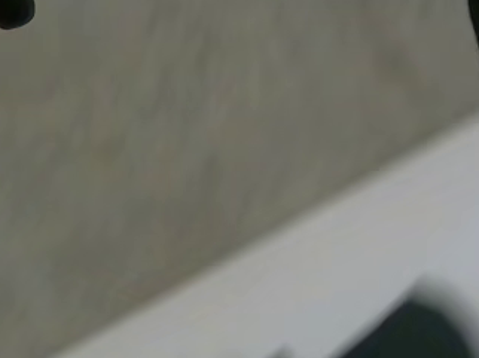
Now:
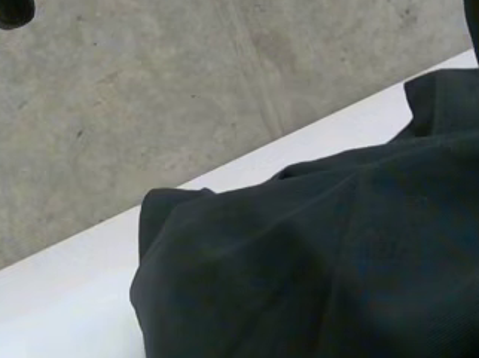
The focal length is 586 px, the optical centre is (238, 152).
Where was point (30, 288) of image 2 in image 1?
[190, 331]
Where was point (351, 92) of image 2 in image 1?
[477, 101]
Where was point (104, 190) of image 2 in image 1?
[238, 220]
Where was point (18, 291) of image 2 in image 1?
[177, 334]
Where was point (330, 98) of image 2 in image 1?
[457, 109]
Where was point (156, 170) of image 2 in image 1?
[288, 195]
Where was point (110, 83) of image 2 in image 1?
[240, 111]
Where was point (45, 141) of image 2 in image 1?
[179, 175]
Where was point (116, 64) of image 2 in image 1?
[245, 91]
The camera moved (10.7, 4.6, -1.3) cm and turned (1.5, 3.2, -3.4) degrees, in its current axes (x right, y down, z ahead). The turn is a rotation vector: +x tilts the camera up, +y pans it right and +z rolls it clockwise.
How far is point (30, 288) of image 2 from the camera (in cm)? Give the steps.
Match in image 1: (190, 331)
Lens distortion: small
With the camera's turn undone = (190, 331) rotated by (-1.5, -3.2, 3.4) degrees = (145, 345)
Shift in x = 145 - 30 = 115 px
Pixels from centre = 145 - 238 = -93 px
Depth = (focal length * move right - pixels from centre * move ahead) / shift = (586 * 10.7 - (-93) * (-1.3)) / 115 = (6270.2 - 120.9) / 115 = 6149.3 / 115 = 53.5 cm
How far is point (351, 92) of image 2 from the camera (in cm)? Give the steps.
Match in image 1: (477, 101)
Lens distortion: small
With the camera's turn undone = (477, 101) rotated by (-1.5, -3.2, 3.4) degrees = (441, 130)
Shift in x = 441 - 351 = 90 px
Pixels from centre = 441 - 238 = 203 px
Depth = (focal length * move right - pixels from centre * move ahead) / shift = (586 * 10.7 - 203 * (-1.3)) / 90 = (6270.2 - (-263.9)) / 90 = 6534.1 / 90 = 72.6 cm
